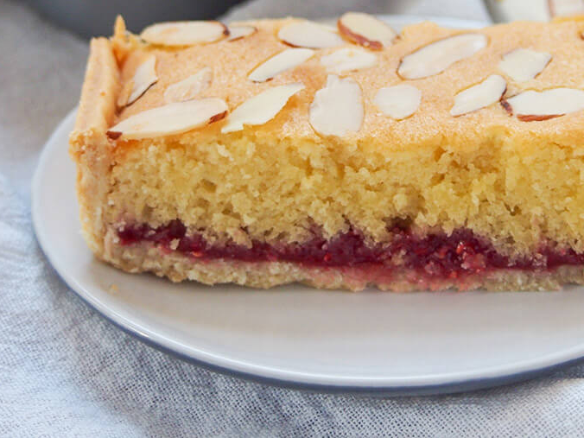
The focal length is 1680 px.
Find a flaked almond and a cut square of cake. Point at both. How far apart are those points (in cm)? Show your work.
Flaked almond: pixel (169, 118), depth ≈ 33.6 cm
Cut square of cake: pixel (386, 153), depth ≈ 33.2 cm
Difference across the image ≈ 4.4 cm
Depth difference = 33.6 − 33.2 = 0.4 cm
Distance = √(difference across the image² + depth difference²) = √(4.4² + 0.4²) = 4.4 cm
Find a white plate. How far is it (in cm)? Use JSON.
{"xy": [373, 315], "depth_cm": 33.2}
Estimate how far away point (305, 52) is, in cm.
35.9
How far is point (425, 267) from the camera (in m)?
0.342
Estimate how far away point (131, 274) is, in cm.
34.2
